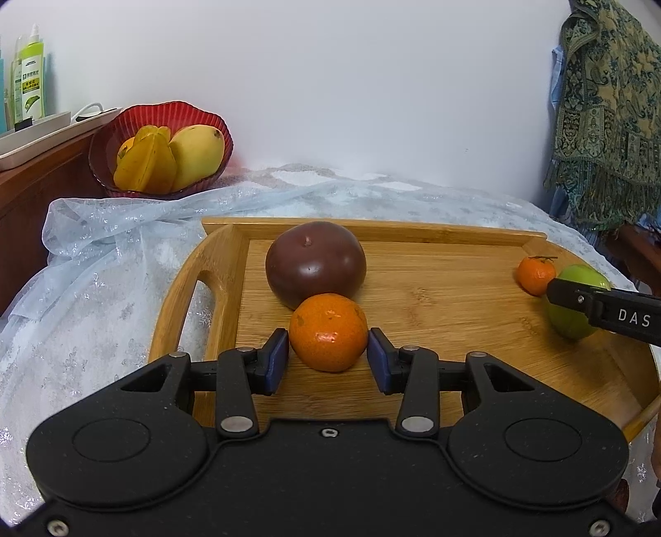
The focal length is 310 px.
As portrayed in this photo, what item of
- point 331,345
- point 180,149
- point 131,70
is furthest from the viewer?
point 131,70

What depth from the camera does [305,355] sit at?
0.153m

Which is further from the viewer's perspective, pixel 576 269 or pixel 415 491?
pixel 576 269

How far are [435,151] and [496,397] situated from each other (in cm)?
61.2

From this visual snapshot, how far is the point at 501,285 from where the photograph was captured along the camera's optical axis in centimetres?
24.8

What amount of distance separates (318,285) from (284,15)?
1.646ft

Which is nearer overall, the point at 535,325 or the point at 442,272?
the point at 535,325

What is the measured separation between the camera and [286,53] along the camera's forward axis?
0.452 m

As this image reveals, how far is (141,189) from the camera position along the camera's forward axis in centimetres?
32.2

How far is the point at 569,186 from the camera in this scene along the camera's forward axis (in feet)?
1.633

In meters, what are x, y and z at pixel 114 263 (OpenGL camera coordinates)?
(-0.197, -0.003, -0.233)

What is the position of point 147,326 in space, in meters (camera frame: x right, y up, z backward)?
(-0.124, -0.045, -0.181)

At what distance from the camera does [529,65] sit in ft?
1.562

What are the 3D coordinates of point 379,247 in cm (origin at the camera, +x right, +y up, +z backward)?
(4.6, 1.2, -28.0)

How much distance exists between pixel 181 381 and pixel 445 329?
6.91 inches

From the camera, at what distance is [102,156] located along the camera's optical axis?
13.01 inches

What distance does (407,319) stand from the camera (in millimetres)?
206

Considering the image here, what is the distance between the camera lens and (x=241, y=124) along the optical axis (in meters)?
0.516

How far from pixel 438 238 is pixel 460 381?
220 millimetres

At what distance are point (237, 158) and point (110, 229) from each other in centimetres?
33.9

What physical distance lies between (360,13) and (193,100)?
343mm

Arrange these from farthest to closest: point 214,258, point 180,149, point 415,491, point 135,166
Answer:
point 180,149, point 135,166, point 214,258, point 415,491

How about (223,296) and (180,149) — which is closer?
(223,296)
